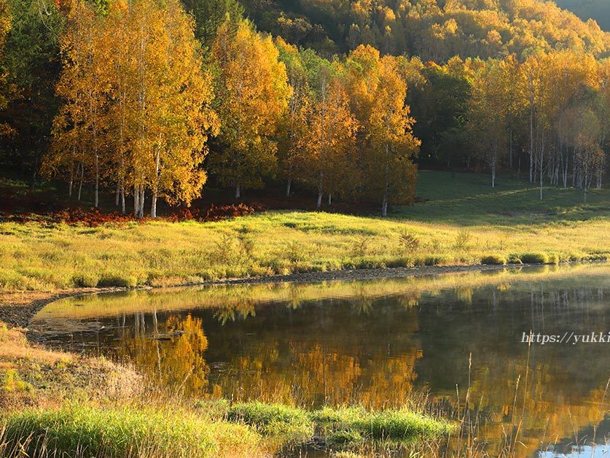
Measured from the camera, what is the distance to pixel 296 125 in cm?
5528

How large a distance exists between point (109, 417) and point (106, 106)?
3574cm

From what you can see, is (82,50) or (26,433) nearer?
(26,433)

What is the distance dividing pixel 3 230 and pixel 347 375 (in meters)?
23.8

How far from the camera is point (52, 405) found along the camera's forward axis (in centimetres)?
1023

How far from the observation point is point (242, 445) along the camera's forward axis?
8.84 meters

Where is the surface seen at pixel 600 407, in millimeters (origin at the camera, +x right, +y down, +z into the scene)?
(5148, 3097, 11788)

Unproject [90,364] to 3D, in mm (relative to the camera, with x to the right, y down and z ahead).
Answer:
(-4536, 2859, 14477)

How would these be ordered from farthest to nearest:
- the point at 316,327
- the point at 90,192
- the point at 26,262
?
the point at 90,192 → the point at 26,262 → the point at 316,327

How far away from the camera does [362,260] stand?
34.2m

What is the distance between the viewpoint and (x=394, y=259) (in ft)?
114

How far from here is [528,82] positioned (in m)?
72.4

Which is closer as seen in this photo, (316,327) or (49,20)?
(316,327)

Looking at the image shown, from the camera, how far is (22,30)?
4382 cm

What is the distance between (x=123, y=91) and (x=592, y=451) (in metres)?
35.4

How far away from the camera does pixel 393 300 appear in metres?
25.0

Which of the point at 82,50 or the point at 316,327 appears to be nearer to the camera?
the point at 316,327

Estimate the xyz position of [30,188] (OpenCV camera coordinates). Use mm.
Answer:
(-16913, -2502, 41802)

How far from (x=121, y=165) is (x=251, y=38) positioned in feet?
83.3

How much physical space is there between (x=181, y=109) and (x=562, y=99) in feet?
152

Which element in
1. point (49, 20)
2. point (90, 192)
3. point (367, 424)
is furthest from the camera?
point (90, 192)

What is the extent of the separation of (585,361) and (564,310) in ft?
24.2

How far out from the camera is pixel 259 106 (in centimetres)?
5145
